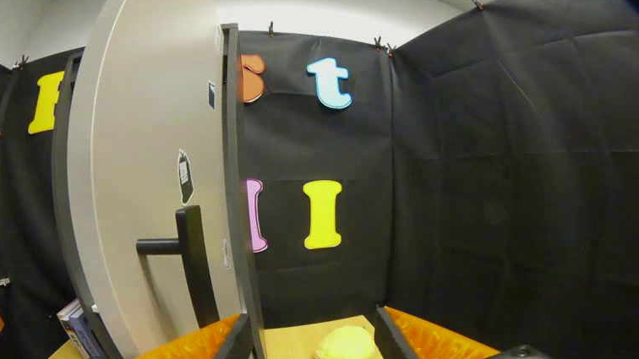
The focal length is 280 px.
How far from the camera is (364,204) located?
99.7cm

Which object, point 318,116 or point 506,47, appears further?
point 318,116

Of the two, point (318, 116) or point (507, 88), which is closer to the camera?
point (507, 88)

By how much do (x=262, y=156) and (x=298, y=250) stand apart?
38.8cm

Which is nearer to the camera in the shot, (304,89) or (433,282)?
(433,282)

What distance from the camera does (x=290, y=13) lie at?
1126 mm

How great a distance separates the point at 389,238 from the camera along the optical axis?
1.022 meters

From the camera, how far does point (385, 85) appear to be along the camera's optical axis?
1.072 m

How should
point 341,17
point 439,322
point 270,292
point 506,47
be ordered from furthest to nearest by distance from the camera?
point 341,17
point 270,292
point 439,322
point 506,47

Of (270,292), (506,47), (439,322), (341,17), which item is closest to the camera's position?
(506,47)

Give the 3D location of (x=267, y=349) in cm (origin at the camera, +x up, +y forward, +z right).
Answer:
(-53.6, 60.6, -13.8)

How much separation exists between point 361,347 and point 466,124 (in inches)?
29.36

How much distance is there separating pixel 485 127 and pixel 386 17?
1192 millimetres

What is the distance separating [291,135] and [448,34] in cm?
70.8

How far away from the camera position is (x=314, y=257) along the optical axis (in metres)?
0.927

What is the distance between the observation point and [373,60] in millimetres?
1076

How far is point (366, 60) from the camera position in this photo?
106.3 cm

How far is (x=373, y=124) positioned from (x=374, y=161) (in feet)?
0.550

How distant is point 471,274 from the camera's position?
0.658 meters

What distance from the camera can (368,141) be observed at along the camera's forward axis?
101.8cm

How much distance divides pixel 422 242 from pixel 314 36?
100.7 centimetres

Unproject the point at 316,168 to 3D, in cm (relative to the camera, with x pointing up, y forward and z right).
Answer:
(4.4, 94.7, -1.0)

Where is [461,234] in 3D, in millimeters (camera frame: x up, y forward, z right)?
(-182, 723, 430)
